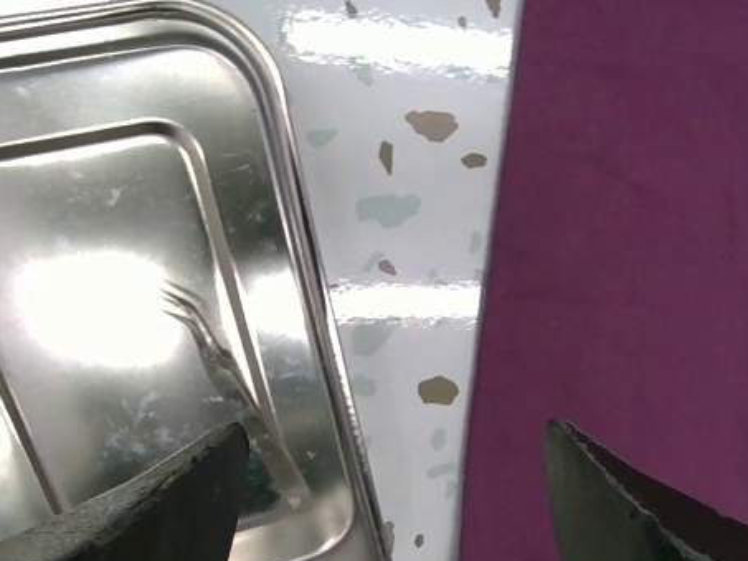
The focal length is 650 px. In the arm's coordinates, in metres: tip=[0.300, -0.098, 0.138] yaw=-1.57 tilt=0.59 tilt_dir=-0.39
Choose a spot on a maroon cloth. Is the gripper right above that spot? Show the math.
Maroon cloth: at (709, 299)
Going straight down, the gripper lands at: (332, 293)
Gap right in the picture ≈ 0.180 m
Gap up in the picture ≈ -0.013 m
Picture right, in the arm's axes = (cos(yaw), sin(yaw)) = (cos(-1.57), sin(-1.57)) = (0.001, -1.000)
Picture up, in the arm's axes = (-sin(yaw), cos(yaw)) = (1.000, 0.001)
Move = gap right × picture right + gap up × picture up = 0.180 × (0.001, -1.000) + (-0.013) × (1.000, 0.001) = (-0.013, -0.180) m
Target = tip + move = (0.300, -0.098) + (-0.013, -0.180) = (0.287, -0.278) m
Distance to move = √((-0.013)² + (-0.180)²) = 0.180 m
Lined up (within 0.02 m)? 0.180 ≥ 0.02, so no
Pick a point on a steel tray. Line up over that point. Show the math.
Steel tray: at (96, 159)
Going straight down, the gripper lands at: (332, 293)
Gap right in the picture ≈ -0.081 m
Gap up in the picture ≈ 0.054 m
Picture right, in the arm's axes = (cos(yaw), sin(yaw)) = (cos(-1.57), sin(-1.57)) = (0.001, -1.000)
Picture up, in the arm's axes = (-sin(yaw), cos(yaw)) = (1.000, 0.001)
Move = gap right × picture right + gap up × picture up = -0.081 × (0.001, -1.000) + 0.054 × (1.000, 0.001) = (0.054, 0.081) m
Target = tip + move = (0.300, -0.098) + (0.054, 0.081) = (0.354, -0.017) m
Distance to move = √(0.054² + 0.081²) = 0.097 m
Lined up already (within 0.02 m)? 0.097 ≥ 0.02, so no
